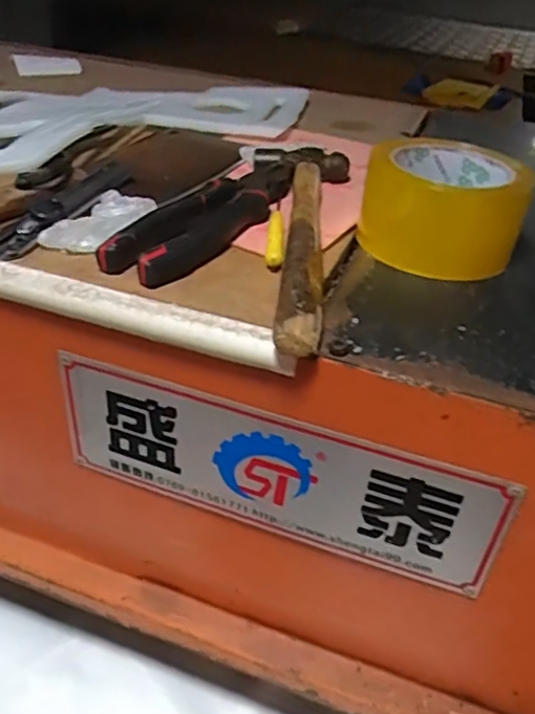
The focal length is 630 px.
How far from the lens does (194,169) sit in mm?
535

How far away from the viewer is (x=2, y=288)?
0.366 meters

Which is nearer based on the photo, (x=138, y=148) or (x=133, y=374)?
(x=133, y=374)

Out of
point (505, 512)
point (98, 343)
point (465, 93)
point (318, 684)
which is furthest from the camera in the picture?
point (465, 93)

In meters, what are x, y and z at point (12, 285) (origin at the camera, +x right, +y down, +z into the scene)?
(-0.148, -0.041, 0.365)

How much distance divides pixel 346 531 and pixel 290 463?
0.059 m

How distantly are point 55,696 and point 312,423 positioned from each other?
0.386 m

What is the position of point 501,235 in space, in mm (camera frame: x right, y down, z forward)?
(147, -76, 395)

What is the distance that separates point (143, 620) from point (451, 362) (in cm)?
32.4

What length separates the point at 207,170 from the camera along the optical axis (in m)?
0.534

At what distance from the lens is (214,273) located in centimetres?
39.4

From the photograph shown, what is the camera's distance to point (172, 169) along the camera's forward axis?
531 mm

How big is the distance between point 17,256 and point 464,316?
273mm

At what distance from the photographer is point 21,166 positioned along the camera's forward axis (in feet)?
1.400

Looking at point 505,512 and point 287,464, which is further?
point 287,464

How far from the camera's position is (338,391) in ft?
1.077

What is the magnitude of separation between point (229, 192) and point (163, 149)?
0.484 feet

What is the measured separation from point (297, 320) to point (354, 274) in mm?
94

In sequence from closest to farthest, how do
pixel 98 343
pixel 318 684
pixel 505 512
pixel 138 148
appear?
pixel 505 512
pixel 98 343
pixel 318 684
pixel 138 148

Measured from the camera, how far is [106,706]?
0.541 metres

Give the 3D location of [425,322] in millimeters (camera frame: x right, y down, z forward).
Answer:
(89, -19, 353)

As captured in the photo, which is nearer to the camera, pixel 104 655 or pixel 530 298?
pixel 530 298

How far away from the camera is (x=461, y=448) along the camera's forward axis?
0.322 m
